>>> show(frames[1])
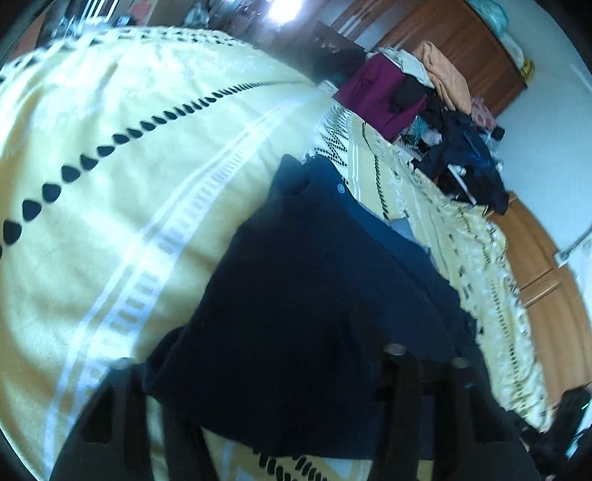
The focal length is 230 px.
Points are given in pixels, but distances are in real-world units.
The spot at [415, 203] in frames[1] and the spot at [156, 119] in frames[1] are 62.8cm apart.
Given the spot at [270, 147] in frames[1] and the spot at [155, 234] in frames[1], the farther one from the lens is the spot at [270, 147] in frames[1].
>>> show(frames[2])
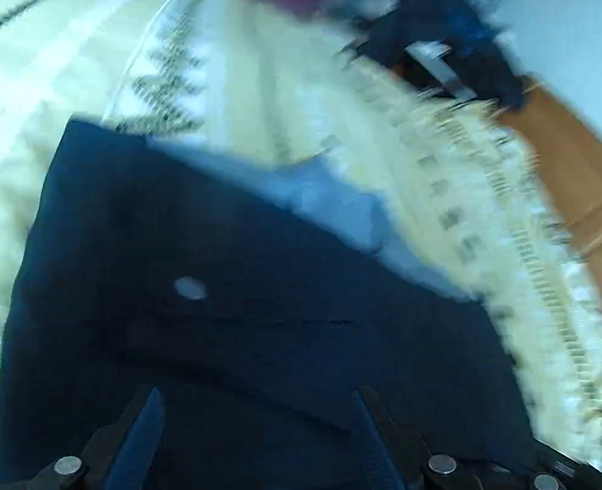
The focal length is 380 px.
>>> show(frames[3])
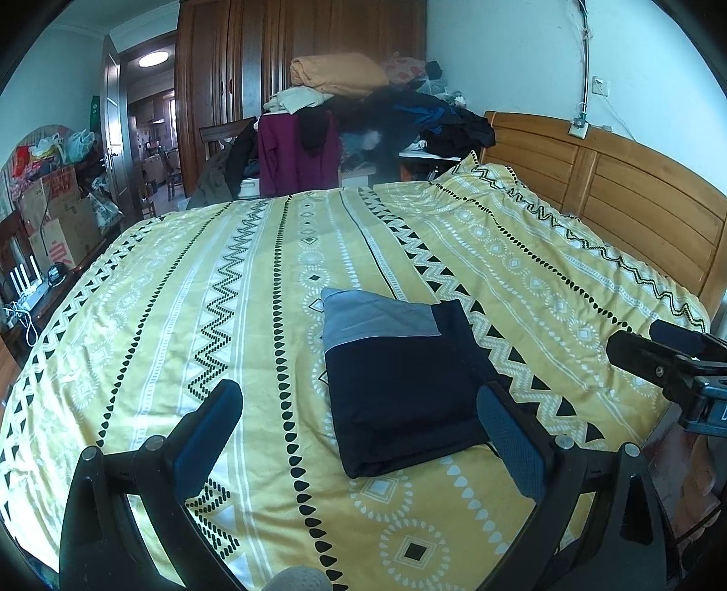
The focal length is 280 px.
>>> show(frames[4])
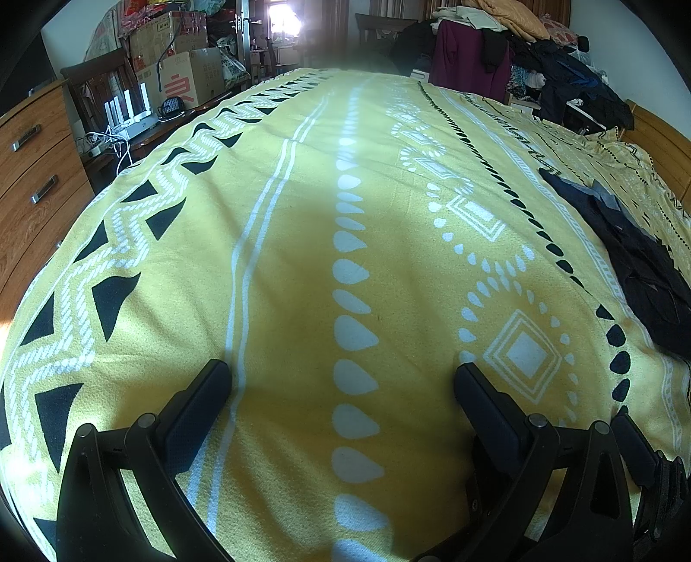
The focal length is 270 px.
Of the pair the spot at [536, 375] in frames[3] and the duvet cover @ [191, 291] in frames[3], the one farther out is the duvet cover @ [191, 291] in frames[3].
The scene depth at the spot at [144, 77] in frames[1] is 18.8cm.
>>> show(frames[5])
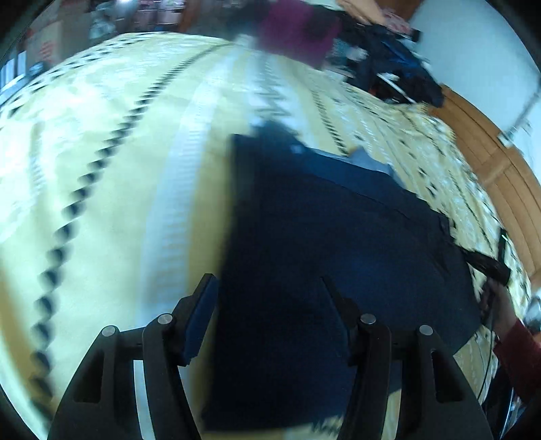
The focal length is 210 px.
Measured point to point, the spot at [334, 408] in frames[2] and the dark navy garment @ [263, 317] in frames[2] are 7.1cm apart.
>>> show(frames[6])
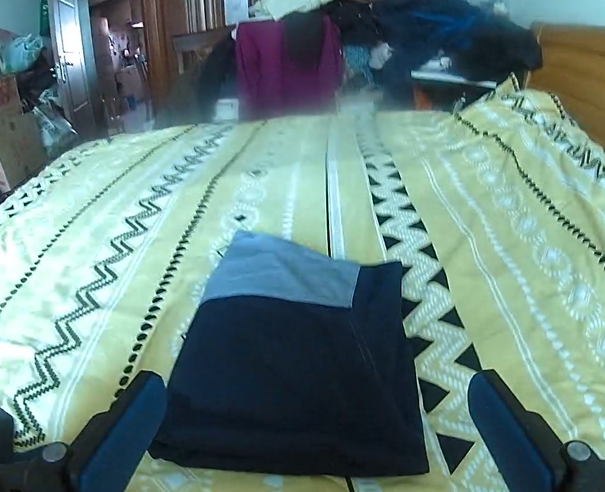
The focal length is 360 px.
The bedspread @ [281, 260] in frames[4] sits 13.0cm from the camera.
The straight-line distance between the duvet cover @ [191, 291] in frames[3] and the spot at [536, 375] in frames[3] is 75.8cm.
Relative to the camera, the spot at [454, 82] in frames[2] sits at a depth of 132.9cm.
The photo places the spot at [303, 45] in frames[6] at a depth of 139.6cm.
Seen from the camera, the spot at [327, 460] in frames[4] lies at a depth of 7.7cm.
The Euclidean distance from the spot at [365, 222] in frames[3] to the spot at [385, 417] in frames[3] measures 74.6cm.
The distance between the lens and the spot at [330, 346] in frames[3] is 44.8cm.
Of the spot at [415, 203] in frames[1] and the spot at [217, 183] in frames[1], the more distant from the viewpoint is the spot at [415, 203] in frames[1].
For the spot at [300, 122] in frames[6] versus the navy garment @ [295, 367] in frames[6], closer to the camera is the navy garment @ [295, 367] in frames[6].
